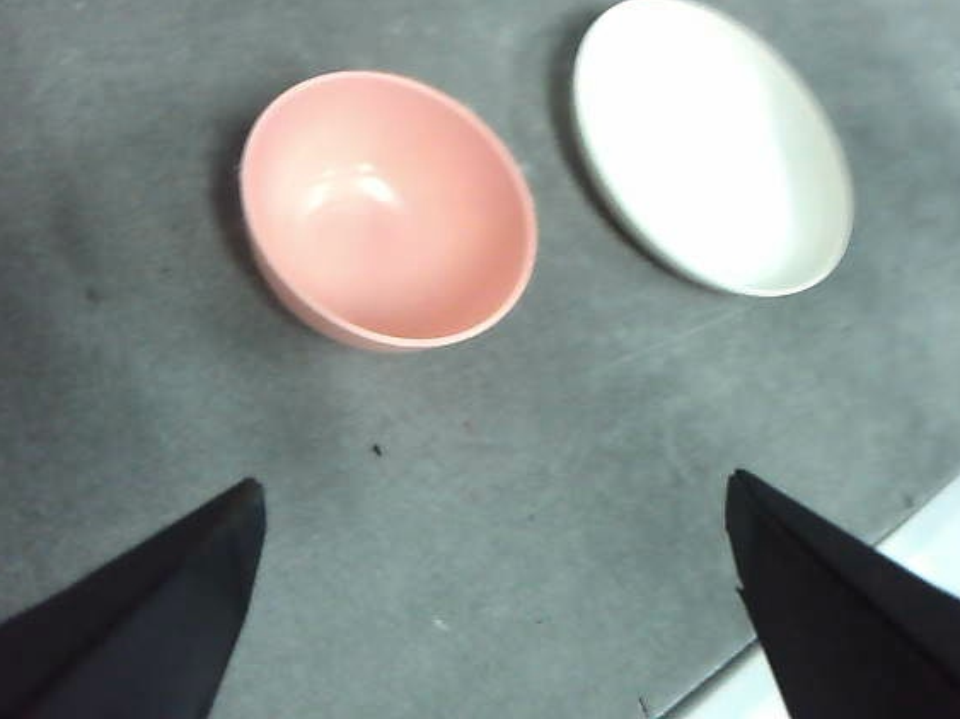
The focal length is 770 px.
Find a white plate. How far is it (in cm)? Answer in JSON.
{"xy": [715, 157], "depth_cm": 48.4}
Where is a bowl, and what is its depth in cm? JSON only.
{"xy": [389, 215], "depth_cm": 36.1}
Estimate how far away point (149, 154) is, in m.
0.325
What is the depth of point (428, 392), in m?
0.345
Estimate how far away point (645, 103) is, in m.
0.471
